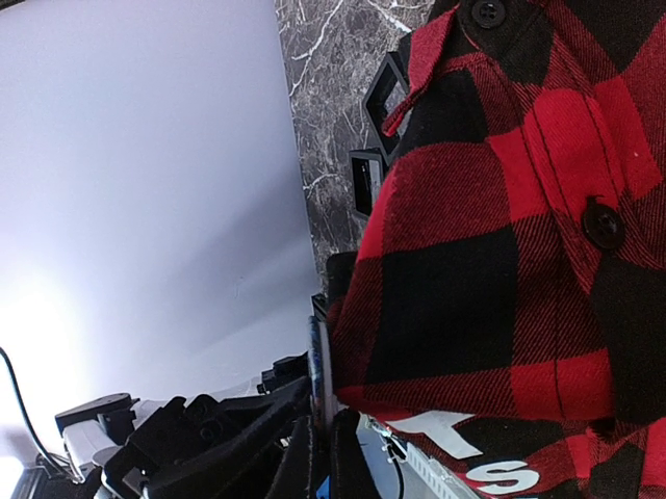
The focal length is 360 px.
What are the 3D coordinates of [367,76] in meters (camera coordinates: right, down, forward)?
(0.043, -0.167, 0.314)

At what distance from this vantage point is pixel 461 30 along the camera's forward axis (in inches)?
4.33

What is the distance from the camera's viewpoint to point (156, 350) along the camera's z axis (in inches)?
23.74

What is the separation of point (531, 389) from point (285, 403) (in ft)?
0.243

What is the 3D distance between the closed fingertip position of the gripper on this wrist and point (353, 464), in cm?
2.7

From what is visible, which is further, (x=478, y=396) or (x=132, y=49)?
(x=132, y=49)

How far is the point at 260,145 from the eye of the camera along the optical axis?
60.3 cm

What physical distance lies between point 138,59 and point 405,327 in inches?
25.52

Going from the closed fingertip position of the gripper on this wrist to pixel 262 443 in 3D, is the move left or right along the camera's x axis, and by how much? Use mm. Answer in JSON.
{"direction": "left", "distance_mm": 20}

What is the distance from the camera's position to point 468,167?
0.340 ft

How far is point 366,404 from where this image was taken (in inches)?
4.14

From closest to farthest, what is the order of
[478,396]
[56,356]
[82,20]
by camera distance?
[478,396] → [82,20] → [56,356]

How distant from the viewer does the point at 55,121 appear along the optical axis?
480 mm

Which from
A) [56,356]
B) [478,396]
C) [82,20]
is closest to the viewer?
[478,396]

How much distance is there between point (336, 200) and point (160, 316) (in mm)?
388

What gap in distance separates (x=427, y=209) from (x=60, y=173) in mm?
643

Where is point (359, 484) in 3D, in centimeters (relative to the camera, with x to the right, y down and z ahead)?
(0.7, 4.7, 6.0)

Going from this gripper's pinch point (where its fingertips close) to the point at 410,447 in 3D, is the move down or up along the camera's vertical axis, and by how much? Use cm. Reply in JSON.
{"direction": "down", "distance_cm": 20.0}

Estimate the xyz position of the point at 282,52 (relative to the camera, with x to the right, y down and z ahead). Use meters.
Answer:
(-0.069, -0.336, 0.541)

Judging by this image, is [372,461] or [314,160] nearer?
[314,160]

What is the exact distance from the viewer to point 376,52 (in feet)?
0.946

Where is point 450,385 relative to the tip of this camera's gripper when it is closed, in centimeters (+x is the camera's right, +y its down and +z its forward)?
(3.7, -1.2, 0.2)

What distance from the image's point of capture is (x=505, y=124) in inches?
3.88

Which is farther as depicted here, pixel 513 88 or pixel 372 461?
pixel 372 461

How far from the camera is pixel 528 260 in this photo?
0.089m

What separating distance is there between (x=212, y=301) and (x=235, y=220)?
154 millimetres

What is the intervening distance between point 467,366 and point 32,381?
80.4 centimetres
